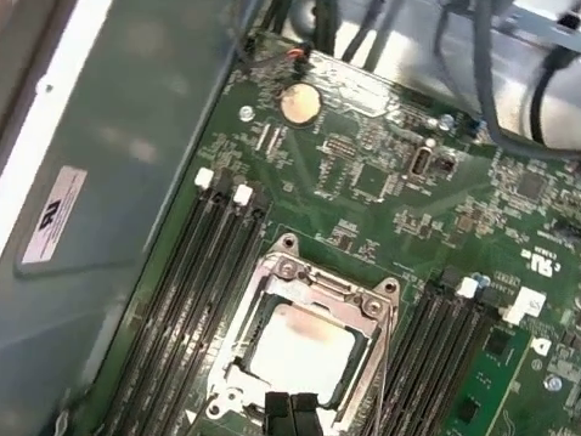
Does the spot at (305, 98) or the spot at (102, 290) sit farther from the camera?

The spot at (305, 98).

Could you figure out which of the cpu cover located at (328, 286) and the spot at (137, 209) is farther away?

The cpu cover located at (328, 286).

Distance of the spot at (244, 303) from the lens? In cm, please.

24.3cm.

